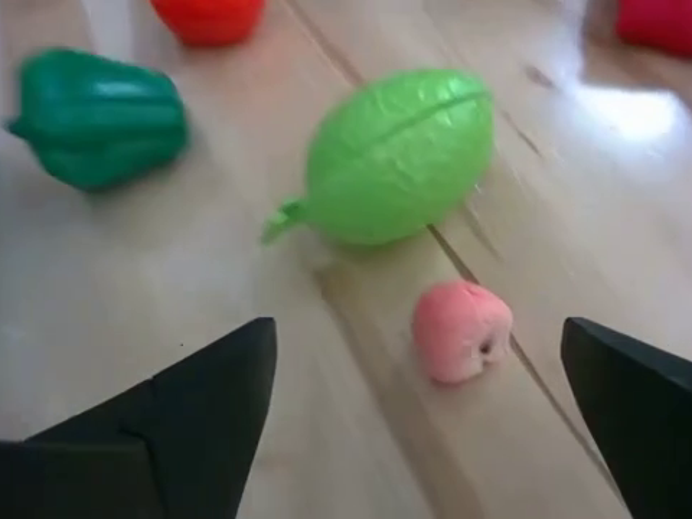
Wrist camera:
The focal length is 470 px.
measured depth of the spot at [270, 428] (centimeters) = 13
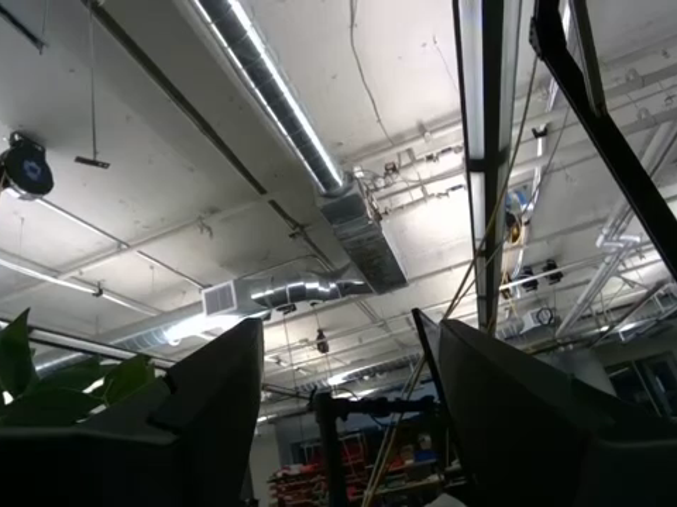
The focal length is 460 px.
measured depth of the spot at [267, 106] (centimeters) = 199
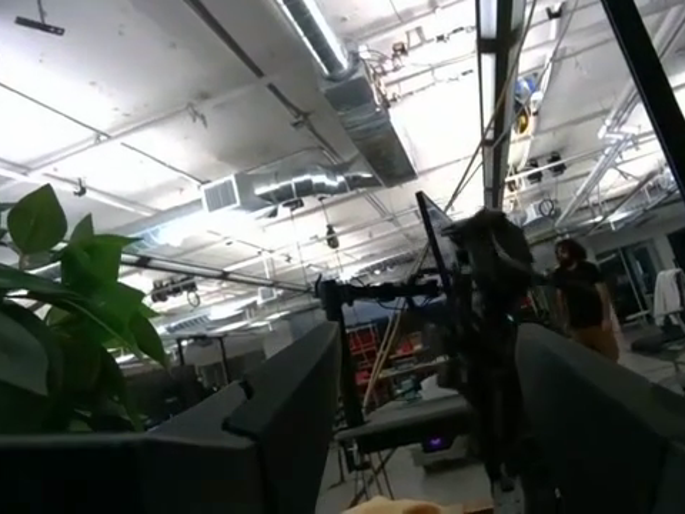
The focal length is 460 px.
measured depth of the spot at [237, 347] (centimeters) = 527
